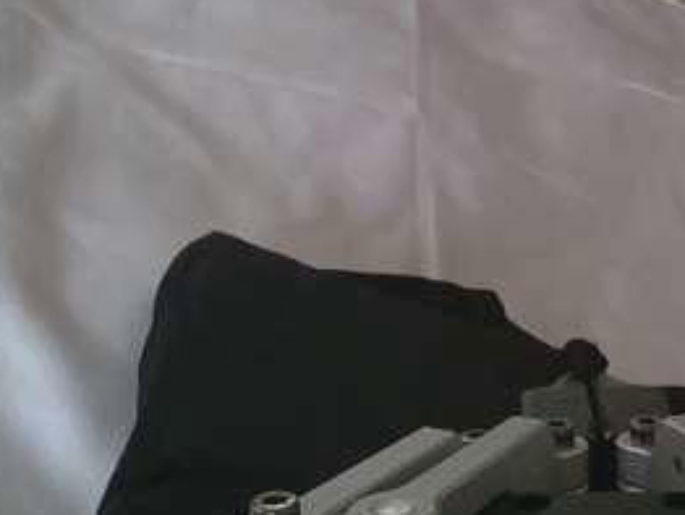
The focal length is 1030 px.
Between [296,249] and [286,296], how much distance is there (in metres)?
0.08

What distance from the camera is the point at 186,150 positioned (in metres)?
0.53

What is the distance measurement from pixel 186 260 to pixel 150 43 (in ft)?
0.82

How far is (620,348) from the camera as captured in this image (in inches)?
20.53

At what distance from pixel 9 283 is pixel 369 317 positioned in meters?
0.13

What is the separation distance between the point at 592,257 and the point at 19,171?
312 mm

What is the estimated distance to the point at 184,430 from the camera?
0.34 meters

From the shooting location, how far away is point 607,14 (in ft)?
3.54

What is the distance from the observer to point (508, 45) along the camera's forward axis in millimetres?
853

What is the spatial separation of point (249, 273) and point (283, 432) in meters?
0.08

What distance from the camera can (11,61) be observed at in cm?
54.6

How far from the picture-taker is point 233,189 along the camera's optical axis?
50.9 cm

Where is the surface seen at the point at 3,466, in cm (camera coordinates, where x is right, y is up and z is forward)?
(-9.9, -6.2, 33.7)

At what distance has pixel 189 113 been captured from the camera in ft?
1.85

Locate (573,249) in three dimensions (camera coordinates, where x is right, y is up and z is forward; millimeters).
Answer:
(135, 4, 594)

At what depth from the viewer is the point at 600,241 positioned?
614 mm

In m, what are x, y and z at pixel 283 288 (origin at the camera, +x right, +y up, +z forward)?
(-0.021, -0.012, 0.409)

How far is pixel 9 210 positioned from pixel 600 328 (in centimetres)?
28.7
